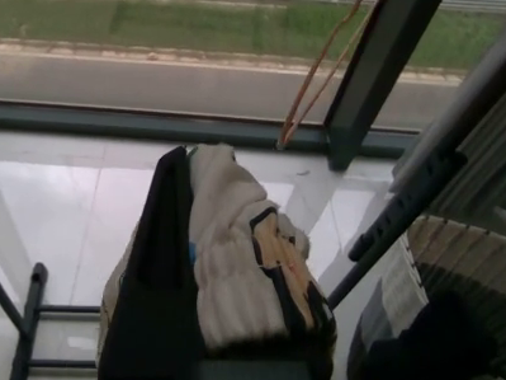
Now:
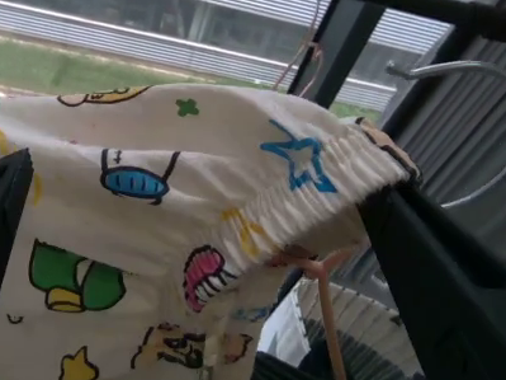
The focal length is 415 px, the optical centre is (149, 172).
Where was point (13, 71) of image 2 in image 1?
[76, 27]
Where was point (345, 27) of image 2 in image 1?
out of view
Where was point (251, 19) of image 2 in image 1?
out of view
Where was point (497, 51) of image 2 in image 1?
out of view
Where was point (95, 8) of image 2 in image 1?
out of view
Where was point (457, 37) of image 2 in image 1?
out of view
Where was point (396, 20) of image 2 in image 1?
out of view
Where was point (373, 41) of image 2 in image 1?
out of view
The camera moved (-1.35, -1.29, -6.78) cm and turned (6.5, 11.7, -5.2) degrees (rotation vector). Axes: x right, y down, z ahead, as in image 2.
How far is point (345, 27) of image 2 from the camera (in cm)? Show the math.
Match in image 1: out of view, so can't triangulate
Estimated depth ≈ 120.3 cm
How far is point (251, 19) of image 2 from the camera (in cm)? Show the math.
Match in image 1: out of view, so can't triangulate
Estimated depth ≈ 124.5 cm
